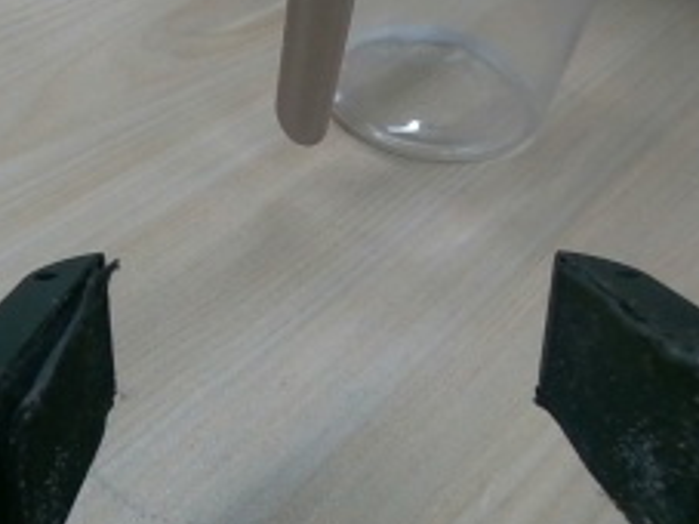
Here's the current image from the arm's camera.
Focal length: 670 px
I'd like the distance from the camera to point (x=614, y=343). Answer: 3.4 in, roughly.
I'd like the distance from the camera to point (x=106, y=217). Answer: 7.2 in, roughly.
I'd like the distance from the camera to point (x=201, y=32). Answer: 9.5 in, roughly.
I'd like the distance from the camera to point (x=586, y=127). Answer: 9.3 in, roughly.
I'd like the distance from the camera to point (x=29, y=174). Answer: 7.4 in, roughly.
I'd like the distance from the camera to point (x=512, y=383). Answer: 6.7 in, roughly.
